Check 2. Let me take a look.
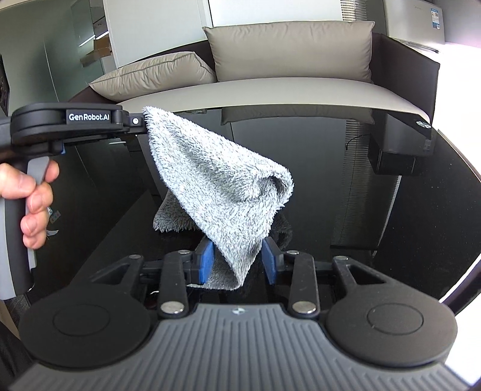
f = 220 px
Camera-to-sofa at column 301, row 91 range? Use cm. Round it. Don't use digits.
seventy-six centimetres
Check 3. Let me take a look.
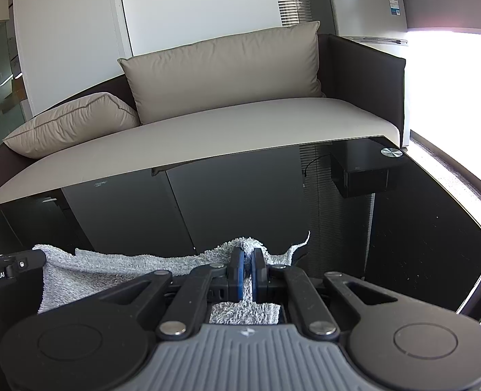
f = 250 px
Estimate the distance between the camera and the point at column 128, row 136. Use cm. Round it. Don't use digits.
ninety-six centimetres
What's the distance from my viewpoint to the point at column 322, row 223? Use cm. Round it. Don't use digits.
twenty-six centimetres
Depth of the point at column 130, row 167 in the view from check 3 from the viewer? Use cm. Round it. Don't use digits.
sixty-two centimetres
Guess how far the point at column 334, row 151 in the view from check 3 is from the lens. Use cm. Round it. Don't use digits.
forty centimetres
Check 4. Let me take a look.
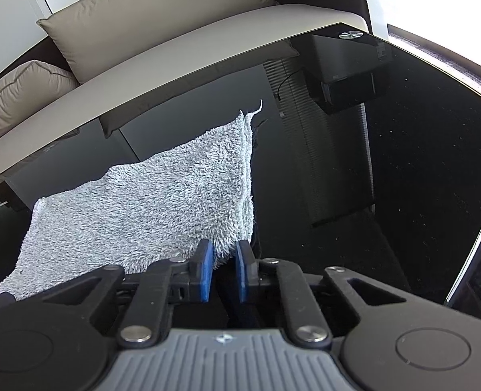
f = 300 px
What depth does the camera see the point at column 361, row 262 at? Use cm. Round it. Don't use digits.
fifteen centimetres
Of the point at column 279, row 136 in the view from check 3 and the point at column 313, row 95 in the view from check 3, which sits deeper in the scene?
the point at column 313, row 95 in the view from check 3
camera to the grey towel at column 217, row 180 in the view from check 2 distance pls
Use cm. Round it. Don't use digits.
fifteen centimetres
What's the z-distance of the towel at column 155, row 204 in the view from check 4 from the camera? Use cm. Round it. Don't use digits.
twenty-three centimetres
